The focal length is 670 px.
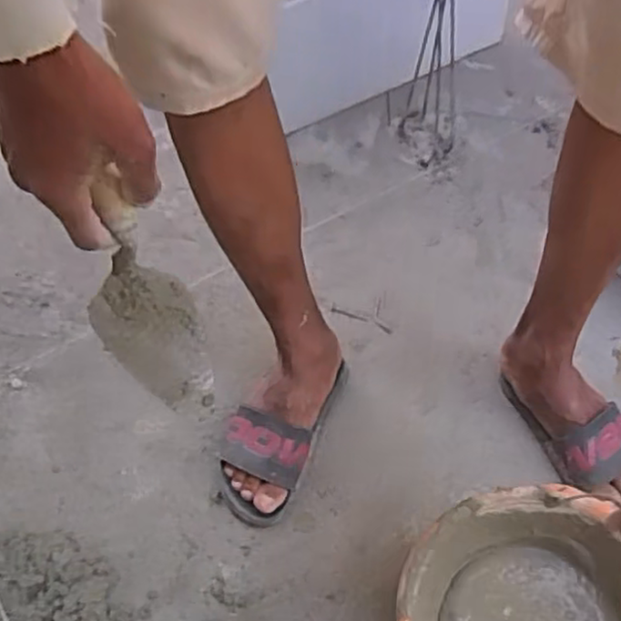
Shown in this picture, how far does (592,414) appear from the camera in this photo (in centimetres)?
78.7

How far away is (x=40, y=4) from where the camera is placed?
458 mm

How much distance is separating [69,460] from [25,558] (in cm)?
16.8

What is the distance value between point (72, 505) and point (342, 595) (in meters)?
0.36

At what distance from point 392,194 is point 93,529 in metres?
0.73

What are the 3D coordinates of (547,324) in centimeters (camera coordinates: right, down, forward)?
(26.8, 2.0, 74.2)

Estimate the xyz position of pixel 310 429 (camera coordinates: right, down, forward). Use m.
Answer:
(0.002, 0.156, 0.841)

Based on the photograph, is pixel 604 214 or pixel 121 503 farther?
pixel 121 503

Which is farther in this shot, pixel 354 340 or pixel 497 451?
pixel 354 340

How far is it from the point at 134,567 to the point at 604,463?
58.6 cm

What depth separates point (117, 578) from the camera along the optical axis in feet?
2.54

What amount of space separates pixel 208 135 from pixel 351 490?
437 millimetres

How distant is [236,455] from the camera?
2.726ft

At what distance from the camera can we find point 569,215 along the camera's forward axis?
0.67 metres

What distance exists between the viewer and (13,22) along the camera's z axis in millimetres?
444

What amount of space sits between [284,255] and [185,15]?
288mm

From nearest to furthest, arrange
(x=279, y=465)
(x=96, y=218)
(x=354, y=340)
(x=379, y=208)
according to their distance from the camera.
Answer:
(x=96, y=218) < (x=279, y=465) < (x=354, y=340) < (x=379, y=208)

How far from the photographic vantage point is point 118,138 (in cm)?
47.6

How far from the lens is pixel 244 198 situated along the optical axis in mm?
684

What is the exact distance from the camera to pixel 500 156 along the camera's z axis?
1235 mm

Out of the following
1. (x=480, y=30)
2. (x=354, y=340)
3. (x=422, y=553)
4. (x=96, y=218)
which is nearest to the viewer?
(x=96, y=218)

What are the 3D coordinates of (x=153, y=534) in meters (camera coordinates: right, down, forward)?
(-0.193, 0.280, 0.814)

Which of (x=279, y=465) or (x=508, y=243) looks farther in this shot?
(x=508, y=243)
